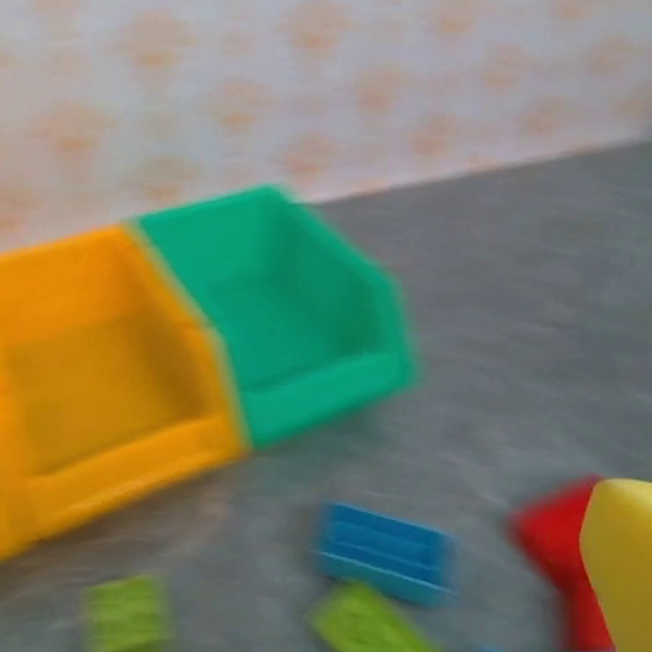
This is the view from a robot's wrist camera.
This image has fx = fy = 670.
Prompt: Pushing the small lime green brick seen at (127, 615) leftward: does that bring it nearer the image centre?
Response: no

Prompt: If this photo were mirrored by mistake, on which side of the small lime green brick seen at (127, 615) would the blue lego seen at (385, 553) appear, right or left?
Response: left

